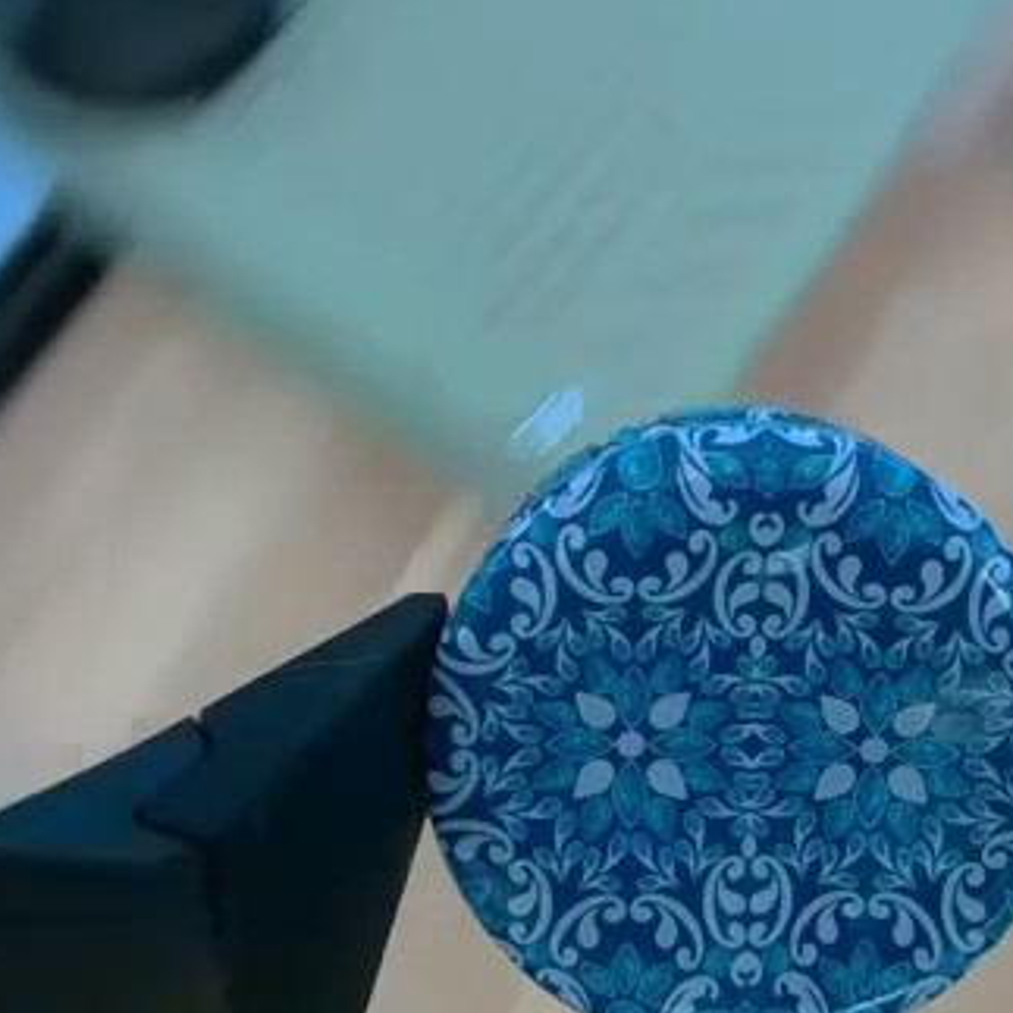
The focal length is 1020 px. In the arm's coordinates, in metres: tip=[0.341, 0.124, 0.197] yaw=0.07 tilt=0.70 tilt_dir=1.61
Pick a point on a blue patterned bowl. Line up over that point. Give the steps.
Blue patterned bowl: at (751, 713)
Spot straight below the gripper: (736, 641)
Gap right in the image ≈ -0.001 m
Gap up in the image ≈ -0.009 m
Image right, in the arm's axes = (cos(yaw), sin(yaw)) = (cos(0.07), sin(0.07)) = (0.998, 0.070)
Image up, in the arm's axes = (-sin(yaw), cos(yaw)) = (-0.070, 0.998)
Move = gap right × image right + gap up × image up = -0.001 × (0.998, 0.070) + (-0.009) × (-0.070, 0.998) = (0.000, -0.009) m
New position = tip + move = (0.341, 0.124) + (0.000, -0.009) = (0.341, 0.115) m
Length of the move = √(0.000² + (-0.009)²) = 0.009 m
Lined up before the move (within 0.02 m)? 0.009 < 0.02, so yes
